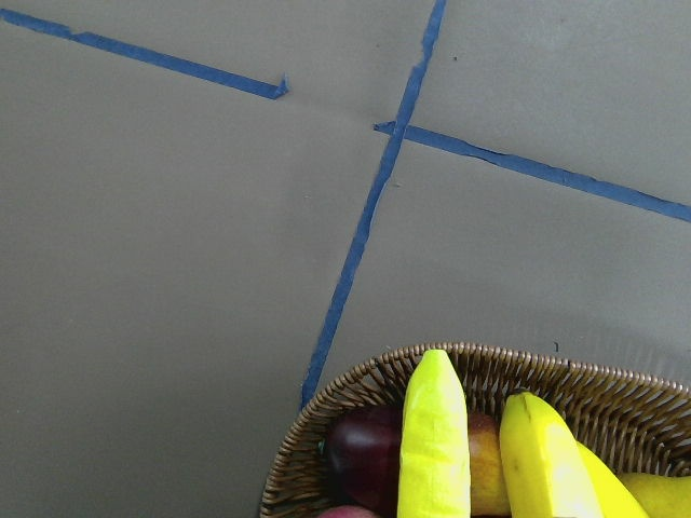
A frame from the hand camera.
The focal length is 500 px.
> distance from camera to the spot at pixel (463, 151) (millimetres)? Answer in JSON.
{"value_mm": 337}
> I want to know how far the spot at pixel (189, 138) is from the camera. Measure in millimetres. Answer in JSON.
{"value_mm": 367}
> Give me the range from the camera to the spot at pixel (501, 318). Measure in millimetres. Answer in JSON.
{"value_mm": 328}
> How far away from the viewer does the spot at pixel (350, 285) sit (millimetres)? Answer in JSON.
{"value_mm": 344}
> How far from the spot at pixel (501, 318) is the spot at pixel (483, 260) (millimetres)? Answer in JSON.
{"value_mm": 40}
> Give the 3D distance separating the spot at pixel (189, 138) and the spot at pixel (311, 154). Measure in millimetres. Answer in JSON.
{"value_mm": 93}
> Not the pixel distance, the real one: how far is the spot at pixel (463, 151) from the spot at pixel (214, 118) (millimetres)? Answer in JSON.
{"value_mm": 180}
